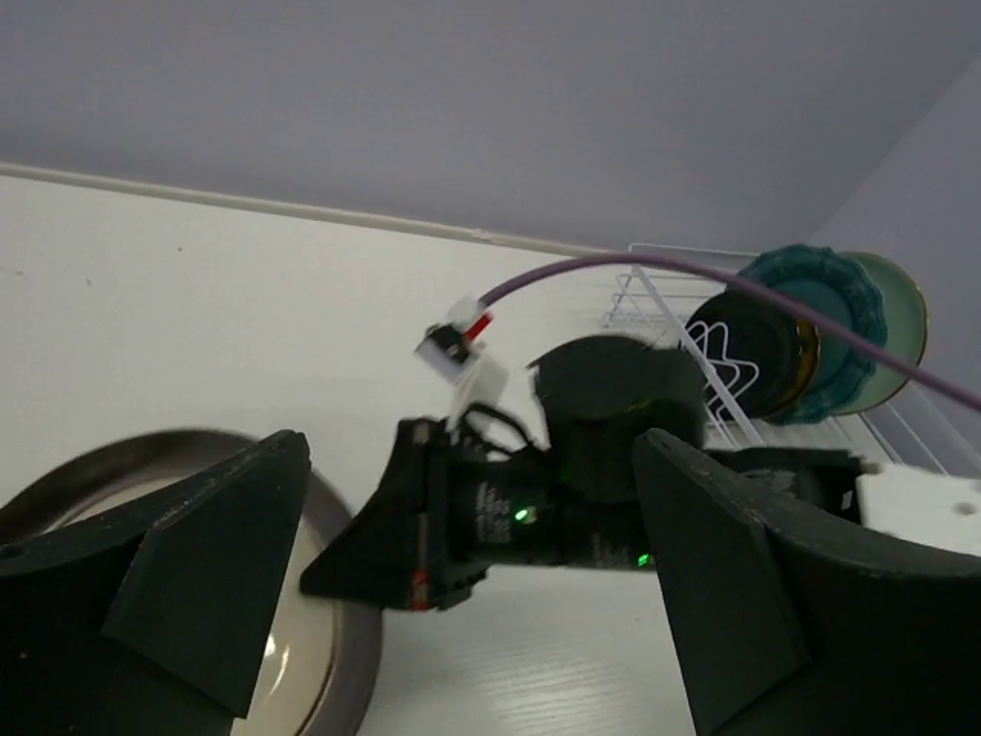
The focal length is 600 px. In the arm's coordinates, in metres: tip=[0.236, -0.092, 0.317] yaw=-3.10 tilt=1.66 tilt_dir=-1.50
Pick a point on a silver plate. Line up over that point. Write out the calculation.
Silver plate: pixel (158, 456)
Where the gripper would land: (331, 712)
Gap right in the picture ≈ -0.133 m
Gap up in the picture ≈ 0.135 m
Picture right, in the arm's axes = (cos(yaw), sin(yaw)) = (cos(-3.10), sin(-3.10)) = (-0.999, -0.042)
Picture up, in the arm's axes = (-sin(yaw), cos(yaw)) = (0.042, -0.999)
Move = gap right * picture right + gap up * picture up = -0.133 * (-0.999, -0.042) + 0.135 * (0.042, -0.999) = (0.139, -0.129) m
New position = tip + move = (0.236, -0.092) + (0.139, -0.129) = (0.375, -0.221) m
Distance to move = sqrt(0.139^2 + (-0.129)^2) = 0.190 m
Lined up before the move (within 0.02 m)? 0.190 >= 0.02, so no
